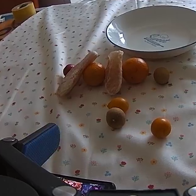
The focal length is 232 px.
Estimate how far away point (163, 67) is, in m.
0.395
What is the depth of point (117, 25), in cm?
48.9
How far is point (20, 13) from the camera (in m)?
0.685
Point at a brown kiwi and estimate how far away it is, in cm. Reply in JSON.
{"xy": [161, 75], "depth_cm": 35.5}
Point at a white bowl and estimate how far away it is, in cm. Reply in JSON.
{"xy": [157, 34], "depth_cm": 48.5}
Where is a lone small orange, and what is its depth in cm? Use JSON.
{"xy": [161, 127], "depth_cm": 27.2}
